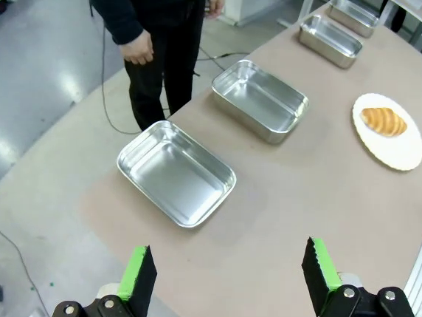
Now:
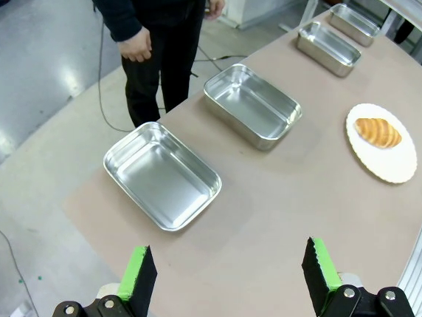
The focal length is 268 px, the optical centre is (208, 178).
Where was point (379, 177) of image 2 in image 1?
[388, 165]
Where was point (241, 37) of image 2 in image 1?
[240, 34]
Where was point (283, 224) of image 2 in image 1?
[298, 215]
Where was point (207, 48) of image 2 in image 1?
[207, 47]
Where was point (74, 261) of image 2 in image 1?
[85, 266]
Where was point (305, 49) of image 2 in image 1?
[307, 43]
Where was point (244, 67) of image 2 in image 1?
[250, 63]
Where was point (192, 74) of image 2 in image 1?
[194, 73]
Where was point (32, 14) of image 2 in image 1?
[29, 22]
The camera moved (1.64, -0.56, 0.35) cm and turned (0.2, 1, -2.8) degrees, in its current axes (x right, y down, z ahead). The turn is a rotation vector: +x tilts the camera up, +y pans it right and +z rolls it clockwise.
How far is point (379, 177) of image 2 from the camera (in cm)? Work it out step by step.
In image 1: (388, 165)
Lens distortion: too large to triangulate
Depth: about 52.0 cm
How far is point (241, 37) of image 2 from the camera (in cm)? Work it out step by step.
In image 1: (240, 34)
Lens distortion: too large to triangulate
Depth: about 197.6 cm
